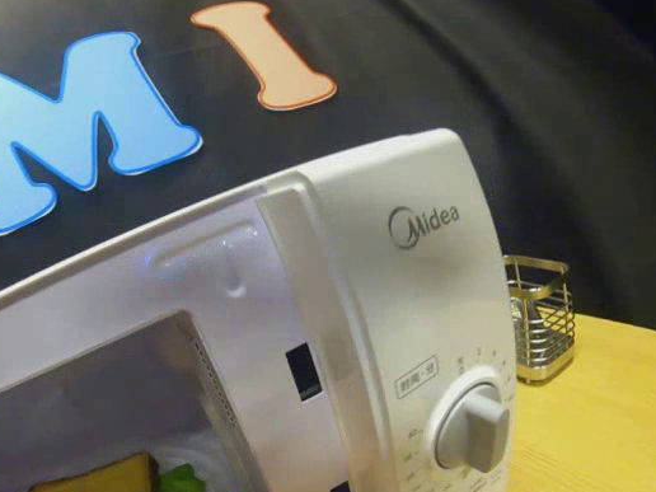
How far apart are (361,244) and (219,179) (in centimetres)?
47.7

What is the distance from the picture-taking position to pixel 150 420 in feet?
1.028

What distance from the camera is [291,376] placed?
0.136 m

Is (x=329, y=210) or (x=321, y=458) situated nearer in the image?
(x=329, y=210)

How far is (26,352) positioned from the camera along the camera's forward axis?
0.094m

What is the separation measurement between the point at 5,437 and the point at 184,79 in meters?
0.588

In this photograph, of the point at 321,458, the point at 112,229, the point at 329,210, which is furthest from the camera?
the point at 112,229

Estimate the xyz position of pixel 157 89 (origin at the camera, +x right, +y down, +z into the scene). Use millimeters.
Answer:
(-216, -274, 540)

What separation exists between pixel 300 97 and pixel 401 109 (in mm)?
178

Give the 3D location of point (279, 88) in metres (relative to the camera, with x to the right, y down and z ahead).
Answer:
(-0.051, -0.288, 0.625)

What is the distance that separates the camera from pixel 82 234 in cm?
47.0

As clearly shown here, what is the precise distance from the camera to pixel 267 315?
0.131m

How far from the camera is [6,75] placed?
44.1 cm

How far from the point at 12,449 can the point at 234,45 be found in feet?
2.331

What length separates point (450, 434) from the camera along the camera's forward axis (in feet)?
0.467

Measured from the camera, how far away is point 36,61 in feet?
1.522

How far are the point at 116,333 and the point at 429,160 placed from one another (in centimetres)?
12.2

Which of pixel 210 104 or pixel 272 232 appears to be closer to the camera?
pixel 272 232

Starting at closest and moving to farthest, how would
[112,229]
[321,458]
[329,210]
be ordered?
1. [329,210]
2. [321,458]
3. [112,229]

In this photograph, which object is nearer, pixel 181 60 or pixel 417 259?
pixel 417 259

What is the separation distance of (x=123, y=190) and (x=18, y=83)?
0.262m

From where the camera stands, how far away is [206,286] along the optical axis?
12.2 cm

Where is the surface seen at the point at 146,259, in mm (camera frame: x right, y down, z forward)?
(-52, 4, 113)
